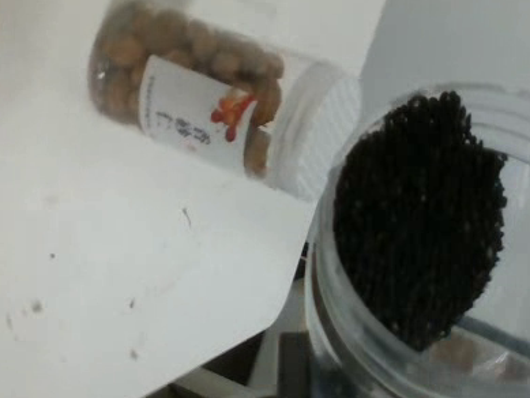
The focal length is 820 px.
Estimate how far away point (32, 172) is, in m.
0.39
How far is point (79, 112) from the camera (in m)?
0.41
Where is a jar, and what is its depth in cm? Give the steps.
Location: (269, 112)
Opposite edges: (195, 152), (245, 37)
Size in the image = √((245 − 195)² + (152 − 37)²) = 125 px
Physical size ≈ 5.9 cm
Distance = focal length × physical size / size in the image = 820 × 5.9 / 125 = 38.7 cm
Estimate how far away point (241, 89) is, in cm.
37.3
